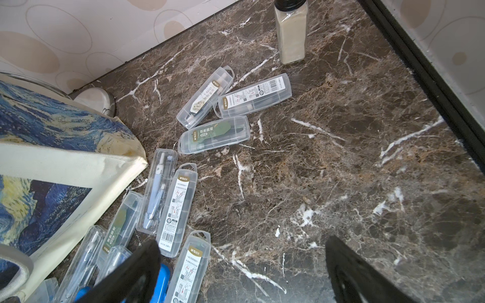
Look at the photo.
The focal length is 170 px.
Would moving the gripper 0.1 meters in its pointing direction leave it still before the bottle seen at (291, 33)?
Yep
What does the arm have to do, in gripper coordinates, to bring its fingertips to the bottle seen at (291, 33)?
Shift 7.1 centimeters to the right, 12.0 centimeters up and 23.6 centimeters forward.
